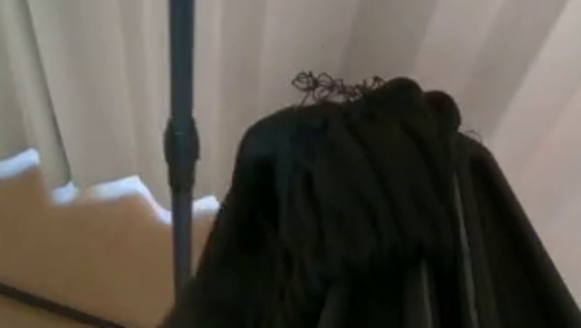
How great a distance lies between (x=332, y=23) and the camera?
1022mm

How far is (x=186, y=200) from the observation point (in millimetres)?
691

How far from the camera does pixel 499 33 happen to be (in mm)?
882

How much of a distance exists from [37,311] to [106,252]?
0.18 m

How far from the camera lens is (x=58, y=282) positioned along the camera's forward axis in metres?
1.39

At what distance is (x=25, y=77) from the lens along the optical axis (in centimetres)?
122.1

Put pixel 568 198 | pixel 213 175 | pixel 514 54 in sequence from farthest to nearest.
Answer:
1. pixel 213 175
2. pixel 568 198
3. pixel 514 54

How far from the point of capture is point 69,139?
4.484 ft

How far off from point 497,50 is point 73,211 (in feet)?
3.37

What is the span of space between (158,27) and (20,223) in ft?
2.11

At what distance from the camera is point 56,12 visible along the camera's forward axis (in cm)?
110.7

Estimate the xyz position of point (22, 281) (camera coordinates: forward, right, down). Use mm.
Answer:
(1386, -547, 243)

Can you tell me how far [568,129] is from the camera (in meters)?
0.96

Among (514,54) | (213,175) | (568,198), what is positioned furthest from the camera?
(213,175)

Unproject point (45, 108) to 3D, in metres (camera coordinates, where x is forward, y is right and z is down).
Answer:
(1.291, -0.464, -0.107)

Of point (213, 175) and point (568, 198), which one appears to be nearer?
point (568, 198)

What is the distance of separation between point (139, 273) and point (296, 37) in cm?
68.2

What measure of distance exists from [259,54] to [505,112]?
1.362 feet

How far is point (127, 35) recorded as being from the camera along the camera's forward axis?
1.15 meters

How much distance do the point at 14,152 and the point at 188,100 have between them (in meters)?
1.11

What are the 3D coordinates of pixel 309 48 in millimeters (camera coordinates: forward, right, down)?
(1061, 37, -192)

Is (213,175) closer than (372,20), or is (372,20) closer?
(372,20)
